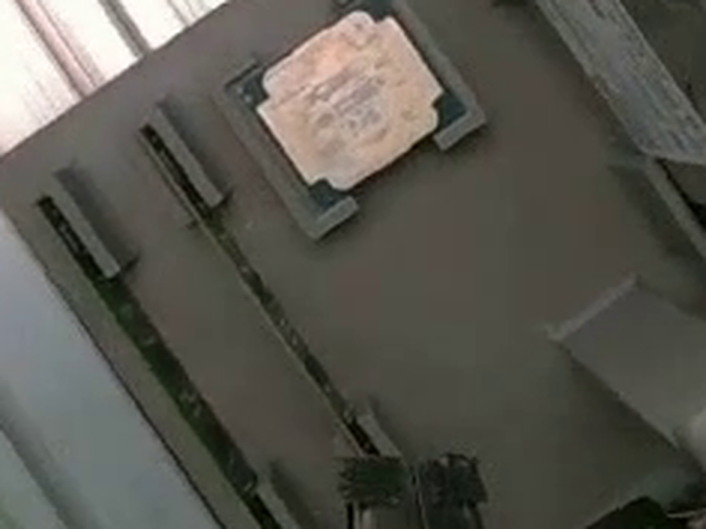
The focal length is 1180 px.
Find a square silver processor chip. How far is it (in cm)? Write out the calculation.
Position in the image: (345, 106)
Edge pixels: (282, 151), (422, 49)
Size in pixels = √((422 - 282)² + (151 - 49)²) = 173 px
True size ≈ 5.2 cm
Depth = focal length × true size / size in pixels = 1180 × 5.2 / 173 = 35.5 cm
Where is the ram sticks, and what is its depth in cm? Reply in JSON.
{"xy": [249, 300], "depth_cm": 36.1}
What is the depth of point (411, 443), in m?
0.361
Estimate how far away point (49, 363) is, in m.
0.369
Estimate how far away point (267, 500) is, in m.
0.344
